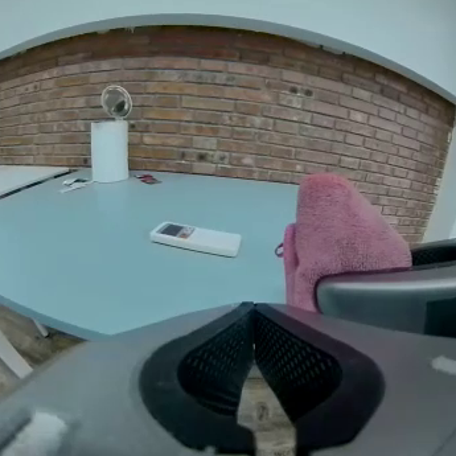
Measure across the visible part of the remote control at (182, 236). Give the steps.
Physical span ~ 15.9 cm
Endpoints: (151, 231), (240, 246)
Span in pixels = sqrt((240 - 151)**2 + (246 - 231)**2) = 90 px
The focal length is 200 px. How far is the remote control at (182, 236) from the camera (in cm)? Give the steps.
Distance from the camera = focal length * physical span / span in pixels = 200 * 15.9 / 90 = 35.3 cm
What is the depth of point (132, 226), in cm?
36.6
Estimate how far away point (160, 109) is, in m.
0.791
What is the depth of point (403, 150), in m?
0.933
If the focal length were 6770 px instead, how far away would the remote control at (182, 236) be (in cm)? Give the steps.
Distance from the camera = focal length * physical span / span in pixels = 6770 * 15.9 / 90 = 1196.0 cm
